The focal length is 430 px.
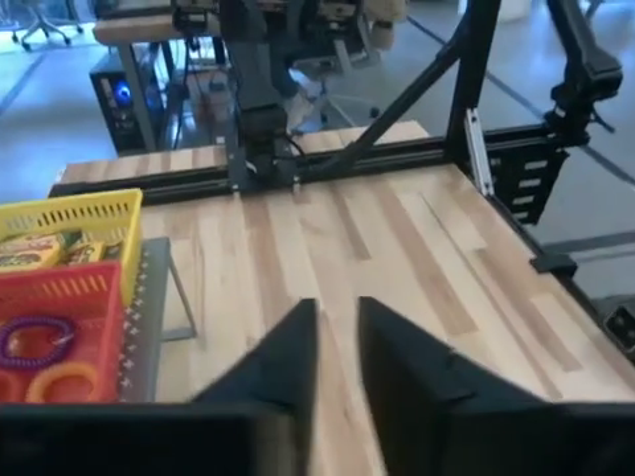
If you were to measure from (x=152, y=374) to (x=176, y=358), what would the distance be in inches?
7.82

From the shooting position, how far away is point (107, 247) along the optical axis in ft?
1.289

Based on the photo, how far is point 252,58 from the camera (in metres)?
0.665

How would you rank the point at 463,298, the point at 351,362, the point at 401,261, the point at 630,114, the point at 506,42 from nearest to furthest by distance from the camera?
1. the point at 351,362
2. the point at 463,298
3. the point at 401,261
4. the point at 630,114
5. the point at 506,42

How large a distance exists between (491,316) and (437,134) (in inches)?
18.15

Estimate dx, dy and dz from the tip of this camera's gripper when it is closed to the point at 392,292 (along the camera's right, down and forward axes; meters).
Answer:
(0.095, 0.055, 0.476)

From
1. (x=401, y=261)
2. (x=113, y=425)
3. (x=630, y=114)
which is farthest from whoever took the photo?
(x=630, y=114)

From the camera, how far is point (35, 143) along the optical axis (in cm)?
264.1

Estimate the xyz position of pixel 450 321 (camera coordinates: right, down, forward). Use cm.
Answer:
(16.7, 10.6, 54.5)

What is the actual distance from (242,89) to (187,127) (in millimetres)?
1908

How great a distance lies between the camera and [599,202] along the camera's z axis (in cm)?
212.4

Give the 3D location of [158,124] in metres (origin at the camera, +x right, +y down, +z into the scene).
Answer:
(-0.831, -0.588, 2.197)

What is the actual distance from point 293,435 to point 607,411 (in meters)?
0.033

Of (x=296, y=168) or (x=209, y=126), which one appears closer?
(x=296, y=168)

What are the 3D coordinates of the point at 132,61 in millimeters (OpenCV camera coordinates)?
(-789, -753, 1795)

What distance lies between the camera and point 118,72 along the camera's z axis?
2.298 metres

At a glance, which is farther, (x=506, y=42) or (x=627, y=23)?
(x=627, y=23)

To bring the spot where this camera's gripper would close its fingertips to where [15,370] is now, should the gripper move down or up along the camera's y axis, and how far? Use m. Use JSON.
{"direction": "down", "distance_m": 0.073}

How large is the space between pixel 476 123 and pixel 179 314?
1.932 feet

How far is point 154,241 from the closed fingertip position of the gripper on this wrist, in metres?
0.371

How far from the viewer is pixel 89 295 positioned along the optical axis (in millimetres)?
319

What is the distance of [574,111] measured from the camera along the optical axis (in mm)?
823

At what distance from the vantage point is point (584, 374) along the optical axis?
48.6 centimetres

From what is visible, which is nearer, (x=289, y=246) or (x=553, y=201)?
(x=289, y=246)

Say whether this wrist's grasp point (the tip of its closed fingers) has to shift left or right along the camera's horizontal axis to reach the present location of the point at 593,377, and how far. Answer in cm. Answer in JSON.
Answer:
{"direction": "right", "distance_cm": 30.1}

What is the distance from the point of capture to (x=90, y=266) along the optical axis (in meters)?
0.310

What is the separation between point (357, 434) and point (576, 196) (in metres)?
2.180
